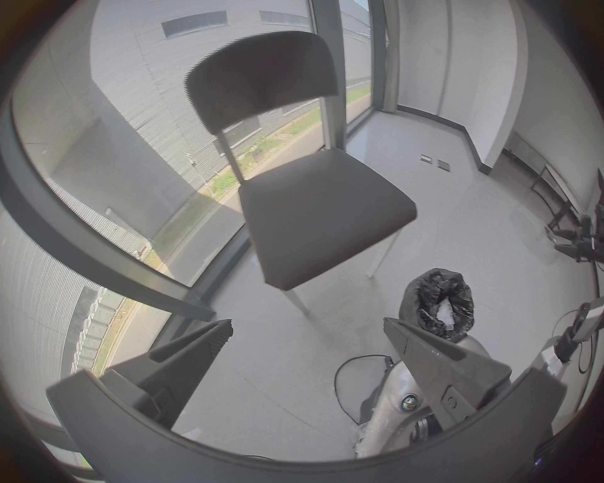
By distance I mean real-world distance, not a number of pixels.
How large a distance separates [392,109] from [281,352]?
2.884 m

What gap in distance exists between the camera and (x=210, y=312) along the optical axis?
0.653 metres

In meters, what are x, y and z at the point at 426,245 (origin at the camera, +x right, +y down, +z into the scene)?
(0.648, 0.017, 0.725)

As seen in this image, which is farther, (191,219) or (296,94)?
(191,219)

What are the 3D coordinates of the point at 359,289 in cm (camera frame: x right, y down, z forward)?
(24.9, 20.6, 67.5)

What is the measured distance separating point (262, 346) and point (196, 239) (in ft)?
1.795

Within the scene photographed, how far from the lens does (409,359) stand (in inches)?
2.45

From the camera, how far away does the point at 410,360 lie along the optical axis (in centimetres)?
6.1

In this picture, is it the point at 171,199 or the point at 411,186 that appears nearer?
the point at 171,199

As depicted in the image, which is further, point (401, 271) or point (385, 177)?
point (385, 177)

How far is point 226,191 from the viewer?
699mm

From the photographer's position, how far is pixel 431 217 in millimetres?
805

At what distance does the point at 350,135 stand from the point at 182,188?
5.010 feet

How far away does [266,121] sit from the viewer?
2.291ft

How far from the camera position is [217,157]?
585 mm

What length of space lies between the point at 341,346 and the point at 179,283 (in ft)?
2.483

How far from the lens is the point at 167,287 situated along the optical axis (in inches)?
20.24

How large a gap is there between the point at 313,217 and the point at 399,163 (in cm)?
119.8

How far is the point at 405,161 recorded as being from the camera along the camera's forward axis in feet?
3.608

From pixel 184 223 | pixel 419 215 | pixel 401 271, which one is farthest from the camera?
pixel 419 215

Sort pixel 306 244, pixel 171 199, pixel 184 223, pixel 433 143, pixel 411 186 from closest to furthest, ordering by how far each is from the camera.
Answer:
pixel 306 244, pixel 171 199, pixel 184 223, pixel 411 186, pixel 433 143

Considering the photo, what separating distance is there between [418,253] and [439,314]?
391mm

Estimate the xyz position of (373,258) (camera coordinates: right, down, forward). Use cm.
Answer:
(33.9, 7.5, 74.2)
